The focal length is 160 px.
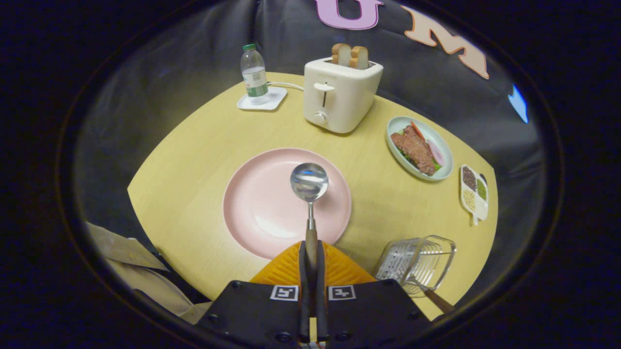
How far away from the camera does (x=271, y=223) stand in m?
0.245

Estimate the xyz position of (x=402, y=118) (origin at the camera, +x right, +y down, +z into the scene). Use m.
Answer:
(0.242, -0.195, 0.354)

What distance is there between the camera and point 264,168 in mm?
281

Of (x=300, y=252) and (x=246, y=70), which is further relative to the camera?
(x=246, y=70)

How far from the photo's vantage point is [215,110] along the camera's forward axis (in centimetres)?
39.7

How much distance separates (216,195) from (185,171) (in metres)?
0.137

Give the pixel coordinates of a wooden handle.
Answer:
(439, 300)

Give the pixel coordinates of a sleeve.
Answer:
(131, 264)

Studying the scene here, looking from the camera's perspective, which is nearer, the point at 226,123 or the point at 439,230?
the point at 439,230

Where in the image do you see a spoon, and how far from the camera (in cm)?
(309, 184), 17.8 cm

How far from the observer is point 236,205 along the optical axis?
24.6cm

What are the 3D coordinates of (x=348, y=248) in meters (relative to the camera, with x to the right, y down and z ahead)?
(0.055, 0.127, 0.234)

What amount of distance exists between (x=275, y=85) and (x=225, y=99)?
0.625 feet

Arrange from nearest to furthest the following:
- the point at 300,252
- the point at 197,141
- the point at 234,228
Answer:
1. the point at 300,252
2. the point at 234,228
3. the point at 197,141

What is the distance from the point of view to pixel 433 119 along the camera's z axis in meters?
0.464

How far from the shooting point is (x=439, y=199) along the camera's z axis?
0.272m

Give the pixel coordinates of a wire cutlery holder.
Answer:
(416, 264)

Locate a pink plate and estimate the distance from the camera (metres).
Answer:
(252, 203), 0.256 metres

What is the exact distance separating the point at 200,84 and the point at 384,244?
0.946m

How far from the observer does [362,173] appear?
0.300 metres

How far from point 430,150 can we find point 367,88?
0.217 metres

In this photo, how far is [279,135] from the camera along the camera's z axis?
1.118 ft
